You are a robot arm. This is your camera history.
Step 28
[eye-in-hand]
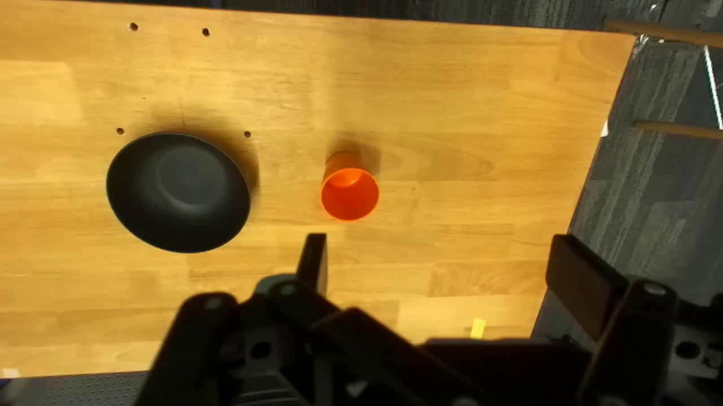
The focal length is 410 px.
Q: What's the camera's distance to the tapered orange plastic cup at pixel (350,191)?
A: about 59.7 cm
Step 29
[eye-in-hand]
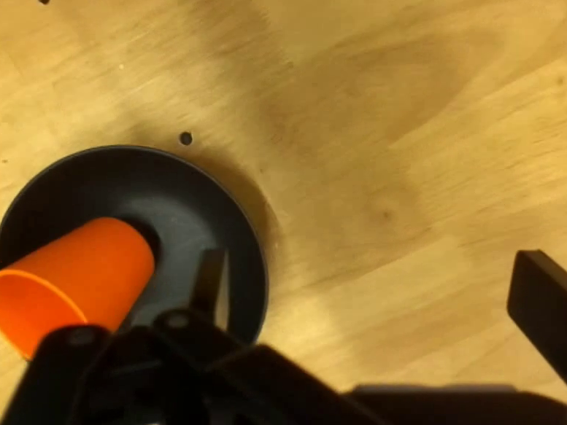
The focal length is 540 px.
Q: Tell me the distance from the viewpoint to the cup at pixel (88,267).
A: about 30.6 cm
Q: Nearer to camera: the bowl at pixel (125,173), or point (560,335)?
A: point (560,335)
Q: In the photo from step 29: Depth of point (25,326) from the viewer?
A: about 31.4 cm
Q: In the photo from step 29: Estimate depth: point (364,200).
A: about 37.7 cm
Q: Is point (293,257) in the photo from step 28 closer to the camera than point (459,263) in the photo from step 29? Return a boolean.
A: false
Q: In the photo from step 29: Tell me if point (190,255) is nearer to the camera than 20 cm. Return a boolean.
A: false
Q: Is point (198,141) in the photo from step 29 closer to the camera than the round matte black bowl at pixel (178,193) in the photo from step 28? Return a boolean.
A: true
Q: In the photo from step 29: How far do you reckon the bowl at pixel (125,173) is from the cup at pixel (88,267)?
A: about 7.5 cm
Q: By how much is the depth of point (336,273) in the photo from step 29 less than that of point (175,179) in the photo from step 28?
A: 18.7 cm
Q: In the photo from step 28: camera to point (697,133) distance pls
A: about 152.1 cm
